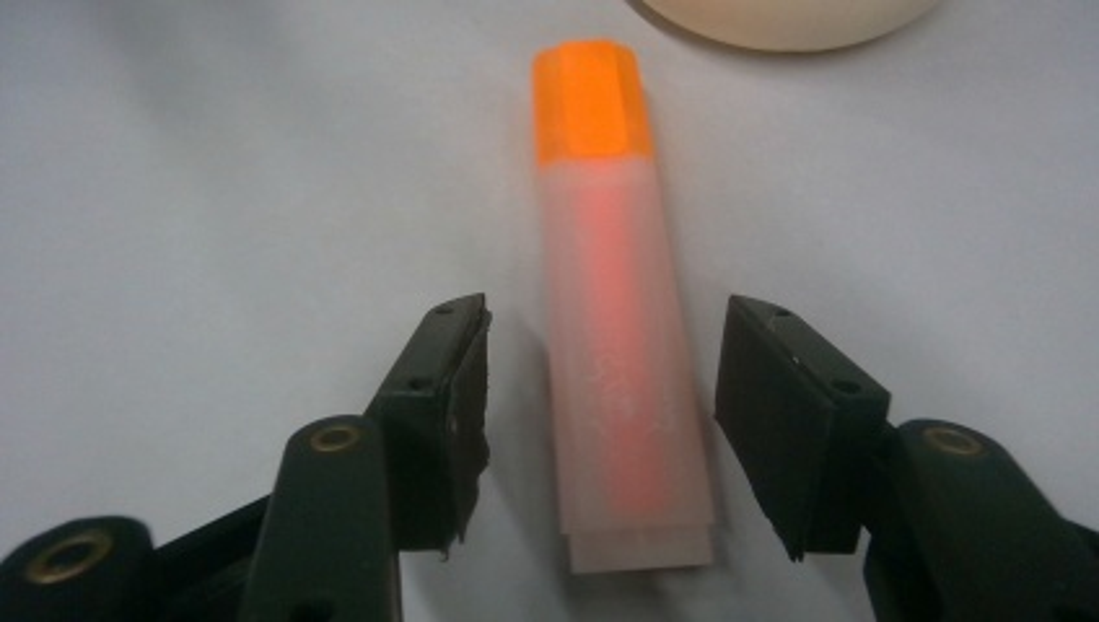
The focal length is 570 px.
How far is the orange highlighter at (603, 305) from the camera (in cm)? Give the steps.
True size ≈ 2.5 cm
Endpoints: (547, 309), (676, 300)
Size in the image = √((676 − 547)² + (309 − 300)²) = 129 px
Distance = focal length × true size / size in the image = 570 × 2.5 / 129 = 11.0 cm
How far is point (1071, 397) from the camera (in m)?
0.11
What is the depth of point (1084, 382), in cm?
11.2
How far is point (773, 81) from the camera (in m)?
0.15
